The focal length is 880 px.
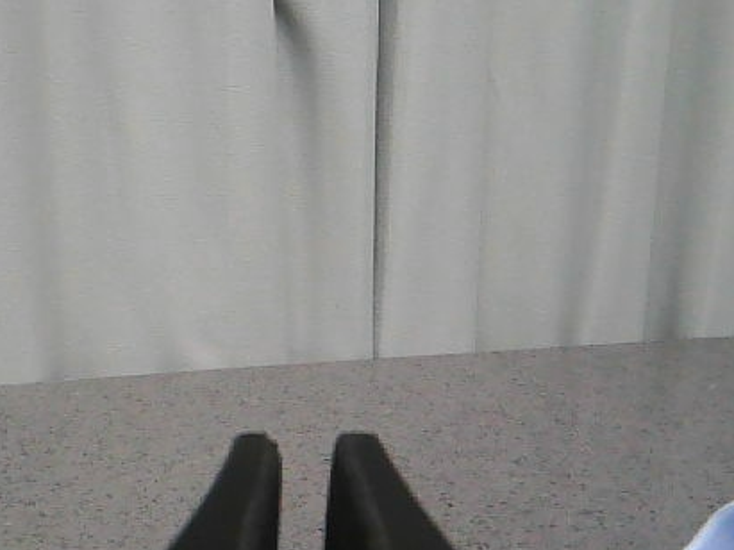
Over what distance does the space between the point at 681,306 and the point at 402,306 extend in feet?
0.928

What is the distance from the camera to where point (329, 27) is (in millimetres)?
643

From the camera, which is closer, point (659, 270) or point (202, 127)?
point (202, 127)

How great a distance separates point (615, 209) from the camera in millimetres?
764

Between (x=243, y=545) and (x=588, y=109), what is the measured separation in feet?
2.346

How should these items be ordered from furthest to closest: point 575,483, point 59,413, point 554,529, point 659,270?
point 659,270, point 59,413, point 575,483, point 554,529

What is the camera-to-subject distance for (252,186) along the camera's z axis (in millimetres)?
653

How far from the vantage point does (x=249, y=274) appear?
0.671 m

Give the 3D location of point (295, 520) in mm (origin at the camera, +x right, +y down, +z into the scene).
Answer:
(-39, 134, 486)

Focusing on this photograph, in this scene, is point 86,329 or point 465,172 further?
point 465,172

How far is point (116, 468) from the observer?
525 millimetres

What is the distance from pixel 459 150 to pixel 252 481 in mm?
626

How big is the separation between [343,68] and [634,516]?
36.1 centimetres

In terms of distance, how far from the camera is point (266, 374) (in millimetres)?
677

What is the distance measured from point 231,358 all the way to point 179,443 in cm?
13.5

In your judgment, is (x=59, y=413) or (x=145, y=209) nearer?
(x=59, y=413)

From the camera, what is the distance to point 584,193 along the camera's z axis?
2.519ft

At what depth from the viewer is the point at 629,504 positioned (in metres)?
0.533

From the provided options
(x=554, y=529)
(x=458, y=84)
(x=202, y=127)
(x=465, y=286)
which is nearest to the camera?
(x=554, y=529)

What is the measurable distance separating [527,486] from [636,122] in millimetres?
350

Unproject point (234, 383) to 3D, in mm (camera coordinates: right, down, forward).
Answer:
(-99, 81, 658)

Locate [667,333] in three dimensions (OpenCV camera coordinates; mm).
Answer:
(276, 53, 840)

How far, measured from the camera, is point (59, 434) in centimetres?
56.1
